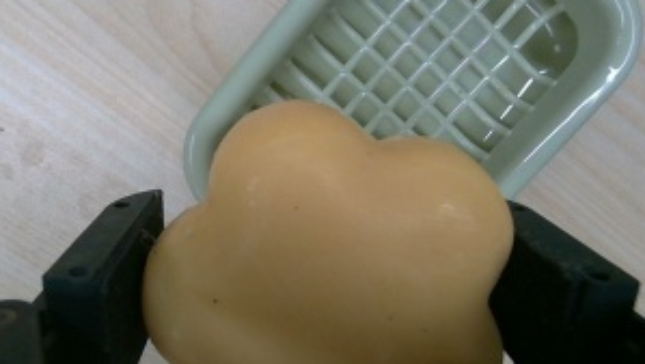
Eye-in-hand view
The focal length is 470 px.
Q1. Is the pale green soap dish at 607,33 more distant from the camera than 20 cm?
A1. no

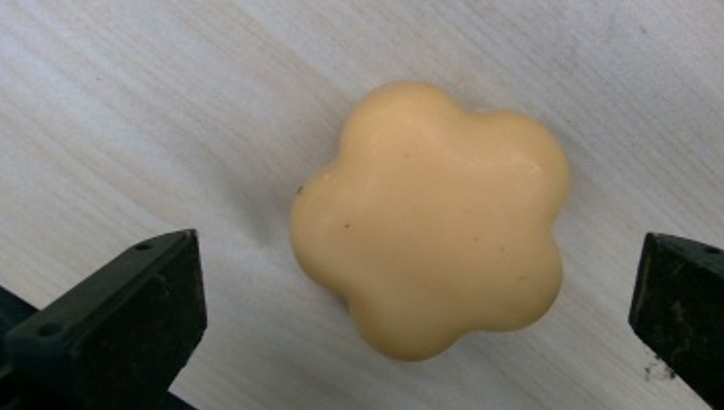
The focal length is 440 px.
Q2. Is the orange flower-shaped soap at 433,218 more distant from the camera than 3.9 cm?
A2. yes

